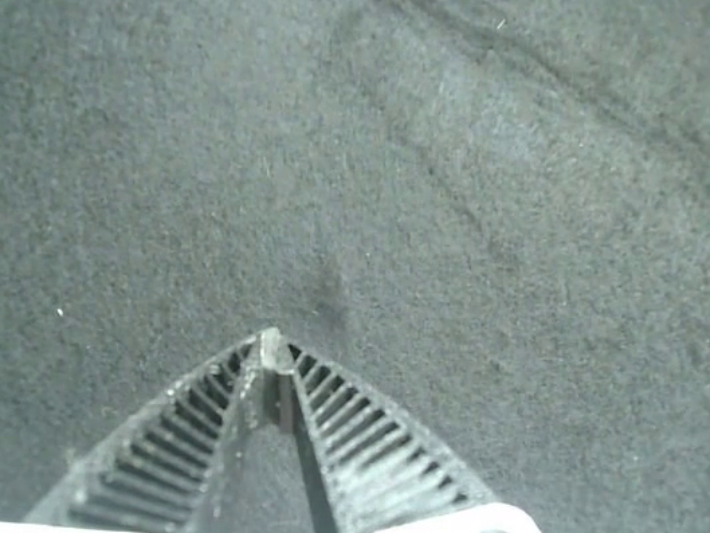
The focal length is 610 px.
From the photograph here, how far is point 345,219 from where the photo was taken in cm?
15.1

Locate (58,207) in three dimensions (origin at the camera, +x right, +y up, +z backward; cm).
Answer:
(-7.0, 1.4, -14.2)

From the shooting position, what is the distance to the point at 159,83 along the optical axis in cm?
15.1

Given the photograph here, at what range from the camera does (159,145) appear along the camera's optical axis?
5.84 inches

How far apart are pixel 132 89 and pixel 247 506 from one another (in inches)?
4.09

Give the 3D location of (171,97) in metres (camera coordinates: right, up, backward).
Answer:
(-0.046, 0.042, -0.151)

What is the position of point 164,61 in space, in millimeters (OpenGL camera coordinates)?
(-48, 52, -153)

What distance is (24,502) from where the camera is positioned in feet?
0.43

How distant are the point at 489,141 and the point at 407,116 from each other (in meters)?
0.02

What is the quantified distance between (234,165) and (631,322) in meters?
0.11

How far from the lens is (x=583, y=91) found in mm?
167

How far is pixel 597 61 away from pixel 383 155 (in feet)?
0.22

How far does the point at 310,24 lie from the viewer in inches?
6.30

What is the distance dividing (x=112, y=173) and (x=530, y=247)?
0.345 ft

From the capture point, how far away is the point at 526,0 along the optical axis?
17.0 cm

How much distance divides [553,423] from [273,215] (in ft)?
0.28

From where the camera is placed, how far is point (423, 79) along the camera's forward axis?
161mm

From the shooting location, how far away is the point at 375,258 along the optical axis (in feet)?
0.49
